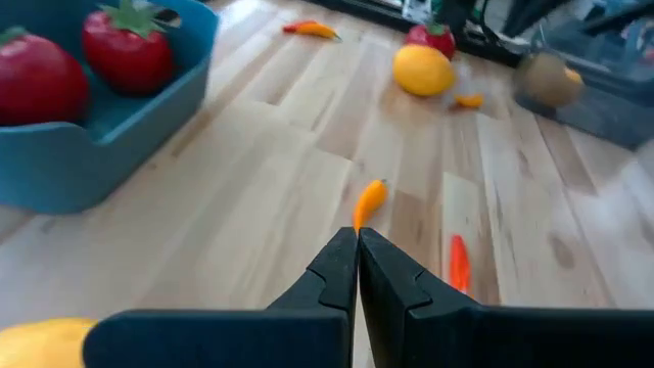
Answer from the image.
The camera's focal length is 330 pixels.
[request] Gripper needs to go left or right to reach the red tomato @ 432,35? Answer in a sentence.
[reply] To line up with the red tomato @ 432,35, the gripper must shift right.
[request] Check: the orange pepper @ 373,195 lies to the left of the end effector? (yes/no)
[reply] No
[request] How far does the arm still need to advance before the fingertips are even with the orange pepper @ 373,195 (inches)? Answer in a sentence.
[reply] Counting only the direction the gripper points, the orange pepper @ 373,195 is ahead of the jaw tips by 6.1 inches.
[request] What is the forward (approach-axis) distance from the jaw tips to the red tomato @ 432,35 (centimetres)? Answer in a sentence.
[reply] To be level with the red tomato @ 432,35, the gripper must still advance 36.5 centimetres.
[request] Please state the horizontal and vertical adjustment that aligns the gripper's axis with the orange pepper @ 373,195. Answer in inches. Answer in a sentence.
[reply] Aligning the claw with the orange pepper @ 373,195 in the tool frame takes 1.0 inches to the right and 1.7 inches down.
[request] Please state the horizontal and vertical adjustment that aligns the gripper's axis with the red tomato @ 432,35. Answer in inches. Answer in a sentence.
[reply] The in-plane displacement from the gripper axis to the red tomato @ 432,35 amounts to 4.8 inches to the right and 3.7 inches up.
